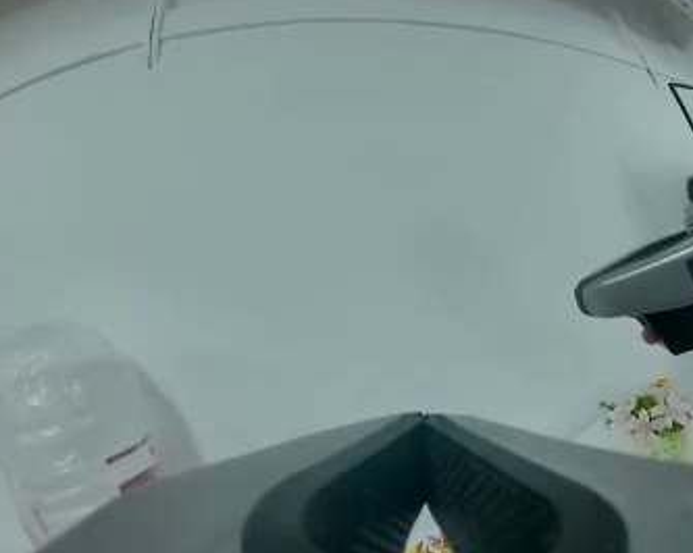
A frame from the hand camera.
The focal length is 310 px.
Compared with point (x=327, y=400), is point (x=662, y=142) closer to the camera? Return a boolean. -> False
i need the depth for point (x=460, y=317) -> 70.3 centimetres.
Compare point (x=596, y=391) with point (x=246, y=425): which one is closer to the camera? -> Point (x=246, y=425).
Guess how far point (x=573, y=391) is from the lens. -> 70.4 centimetres.
